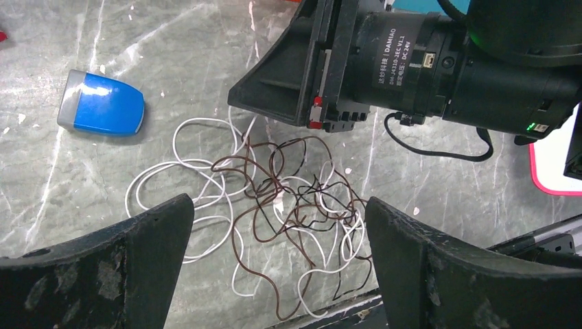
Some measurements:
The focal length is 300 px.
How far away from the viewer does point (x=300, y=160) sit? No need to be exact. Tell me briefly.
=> Looks like 30 cm.
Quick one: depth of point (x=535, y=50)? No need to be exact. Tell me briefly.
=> Approximately 11 cm.
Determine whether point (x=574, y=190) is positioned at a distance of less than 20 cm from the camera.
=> no
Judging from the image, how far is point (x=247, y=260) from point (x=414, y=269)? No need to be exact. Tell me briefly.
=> Best guess: 21 cm.
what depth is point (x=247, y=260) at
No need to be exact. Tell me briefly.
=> Its depth is about 27 cm.
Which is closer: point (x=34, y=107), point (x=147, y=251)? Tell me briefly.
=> Point (x=147, y=251) sits closer.
